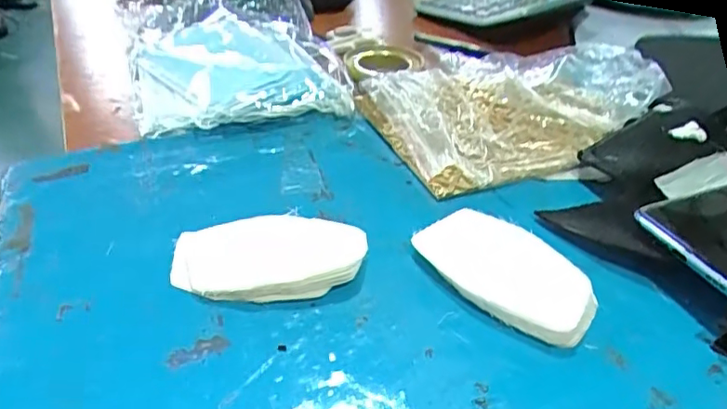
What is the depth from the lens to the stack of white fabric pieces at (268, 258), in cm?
31.5
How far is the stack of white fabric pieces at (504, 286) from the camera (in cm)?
30.8
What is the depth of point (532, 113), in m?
0.43
